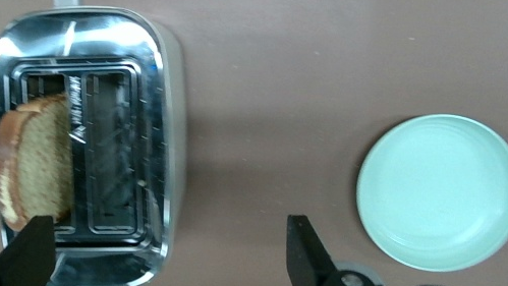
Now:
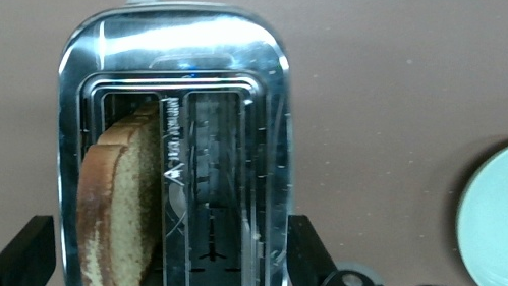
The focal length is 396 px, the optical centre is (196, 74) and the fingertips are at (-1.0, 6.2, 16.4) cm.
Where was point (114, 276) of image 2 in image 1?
[22, 203]
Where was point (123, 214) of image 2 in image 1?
[35, 161]
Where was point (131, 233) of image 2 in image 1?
[45, 179]
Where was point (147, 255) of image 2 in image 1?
[67, 201]
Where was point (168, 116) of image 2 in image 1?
[71, 90]
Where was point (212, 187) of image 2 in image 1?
[117, 149]
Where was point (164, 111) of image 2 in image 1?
[68, 87]
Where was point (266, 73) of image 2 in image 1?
[142, 58]
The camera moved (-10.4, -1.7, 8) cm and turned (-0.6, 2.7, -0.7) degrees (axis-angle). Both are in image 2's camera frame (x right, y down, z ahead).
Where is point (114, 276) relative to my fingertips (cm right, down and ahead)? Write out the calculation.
Same point in image 1: (22, 203)
Lens distortion: small
With the camera's turn undone = (22, 203) rotated by (0.6, -2.7, 0.7) degrees = (-2, 199)
Shift in x = -2 − 114 = -116 px
Pixels from centre = -2 − 196 = -198 px
Depth = (focal length × move right − pixels from centre × move ahead) / shift = (396 × (-10.4) − (-198) × 8) / (-116) = (-4118.4 − (-1584)) / (-116) = -2534.4 / (-116) = 21.8 cm
Right of the camera = (x − centre x) × depth / focal length = (114 − 196) × 21.8 / 396 = -4.5 cm
Down from the camera = (y − centre y) × depth / focal length = (276 − 74) × 21.8 / 396 = 11.1 cm
From the fingertips = (right, down, depth) − fingertips = (-4.5, 11.1, 21.8) − (-1.0, 6.2, 16.4) = (-3.5, 4.9, 5.4) cm
Would closing now pinch that exact spot? no
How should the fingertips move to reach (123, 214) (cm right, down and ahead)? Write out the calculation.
Same point in image 1: (35, 161)
Lens distortion: small
With the camera's turn undone = (35, 161) rotated by (0.6, -2.7, 0.7) degrees = (12, 156)
Shift in x = 12 − 123 = -111 px
Pixels from centre = 12 − 196 = -184 px
Depth = (focal length × move right − pixels from centre × move ahead) / shift = (396 × (-10.4) − (-184) × 8) / (-111) = (-4118.4 − (-1472)) / (-111) = -2646.4 / (-111) = 23.8 cm
Right of the camera = (x − centre x) × depth / focal length = (123 − 196) × 23.8 / 396 = -4.4 cm
Down from the camera = (y − centre y) × depth / focal length = (214 − 74) × 23.8 / 396 = 8.4 cm
From the fingertips = (right, down, depth) − fingertips = (-4.4, 8.4, 23.8) − (-1.0, 6.2, 16.4) = (-3.4, 2.2, 7.4) cm
Would closing now pinch that exact spot? no
